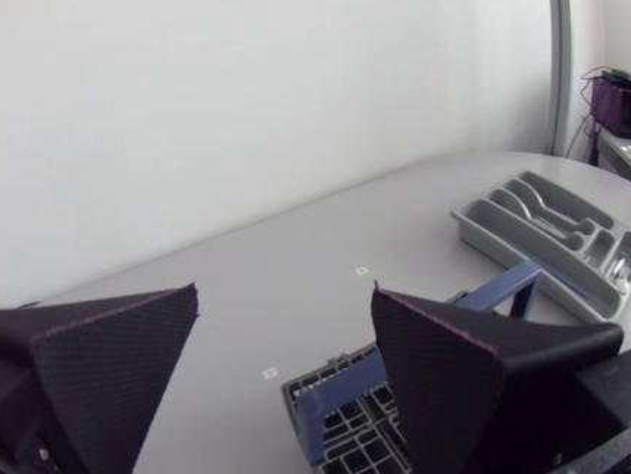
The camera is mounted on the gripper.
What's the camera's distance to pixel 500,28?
Approx. 31.1 inches
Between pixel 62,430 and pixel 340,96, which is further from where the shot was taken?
Pixel 340,96
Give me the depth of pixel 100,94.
Approx. 18.7 inches
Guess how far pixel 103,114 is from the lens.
Approx. 19.4 inches
